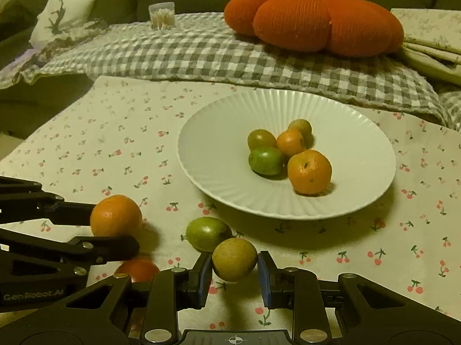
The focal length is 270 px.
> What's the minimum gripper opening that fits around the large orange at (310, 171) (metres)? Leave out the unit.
0.035
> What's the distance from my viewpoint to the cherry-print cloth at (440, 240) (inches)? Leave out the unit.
7.6
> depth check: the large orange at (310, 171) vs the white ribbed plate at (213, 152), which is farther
white ribbed plate
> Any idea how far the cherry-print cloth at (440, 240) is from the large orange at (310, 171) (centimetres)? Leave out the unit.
14.8
